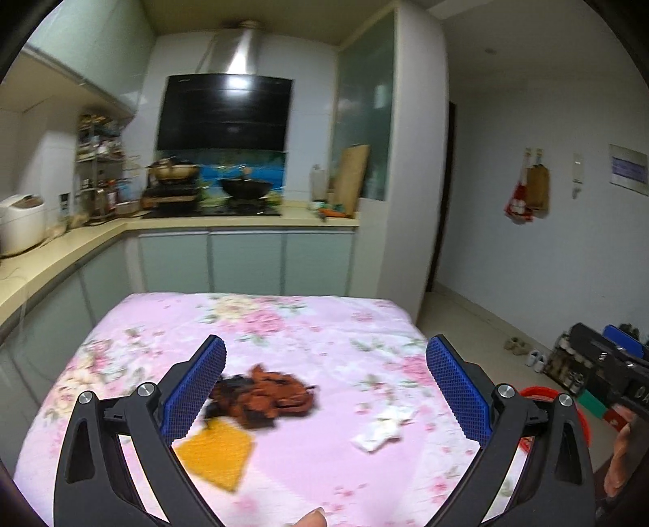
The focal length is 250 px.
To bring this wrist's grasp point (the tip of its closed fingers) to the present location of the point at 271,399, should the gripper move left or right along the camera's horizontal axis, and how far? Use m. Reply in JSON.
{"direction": "left", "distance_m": 0.060}

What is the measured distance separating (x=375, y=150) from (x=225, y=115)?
942mm

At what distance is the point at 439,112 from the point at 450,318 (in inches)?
64.38

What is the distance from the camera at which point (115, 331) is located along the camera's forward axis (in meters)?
0.33

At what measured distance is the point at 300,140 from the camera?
1568 mm

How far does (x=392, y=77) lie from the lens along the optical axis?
89.1 centimetres

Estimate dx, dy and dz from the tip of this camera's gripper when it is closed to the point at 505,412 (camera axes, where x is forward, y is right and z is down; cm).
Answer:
(-7.9, 5.5, 0.9)

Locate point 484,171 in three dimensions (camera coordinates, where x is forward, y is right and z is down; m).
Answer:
(1.816, 1.456, -0.890)

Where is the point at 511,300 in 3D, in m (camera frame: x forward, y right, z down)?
(1.686, 1.593, 0.271)

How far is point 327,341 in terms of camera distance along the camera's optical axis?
0.43 m

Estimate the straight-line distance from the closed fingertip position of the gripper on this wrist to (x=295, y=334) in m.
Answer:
0.33

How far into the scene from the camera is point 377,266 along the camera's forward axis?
3.795 ft

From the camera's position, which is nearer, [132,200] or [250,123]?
[132,200]

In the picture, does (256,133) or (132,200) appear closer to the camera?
(132,200)

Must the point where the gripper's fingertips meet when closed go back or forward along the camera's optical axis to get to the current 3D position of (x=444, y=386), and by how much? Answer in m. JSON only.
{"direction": "back", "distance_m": 0.043}

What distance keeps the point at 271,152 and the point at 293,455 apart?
5.510 ft

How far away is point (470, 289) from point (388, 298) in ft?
4.66

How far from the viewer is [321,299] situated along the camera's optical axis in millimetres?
580

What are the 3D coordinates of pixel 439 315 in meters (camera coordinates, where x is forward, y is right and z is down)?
(1.992, 1.001, 0.404)

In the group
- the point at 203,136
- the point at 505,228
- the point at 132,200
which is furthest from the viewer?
the point at 505,228

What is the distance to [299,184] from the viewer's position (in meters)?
1.68

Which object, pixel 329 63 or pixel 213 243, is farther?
pixel 329 63

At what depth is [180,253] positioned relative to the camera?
3.392ft

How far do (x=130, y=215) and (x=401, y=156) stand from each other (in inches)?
56.17

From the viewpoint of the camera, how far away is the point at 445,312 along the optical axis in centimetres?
203.8

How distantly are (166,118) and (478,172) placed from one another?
251.8 centimetres

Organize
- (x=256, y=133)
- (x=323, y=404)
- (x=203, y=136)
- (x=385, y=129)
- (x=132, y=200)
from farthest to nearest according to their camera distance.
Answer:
(x=256, y=133) → (x=203, y=136) → (x=132, y=200) → (x=385, y=129) → (x=323, y=404)
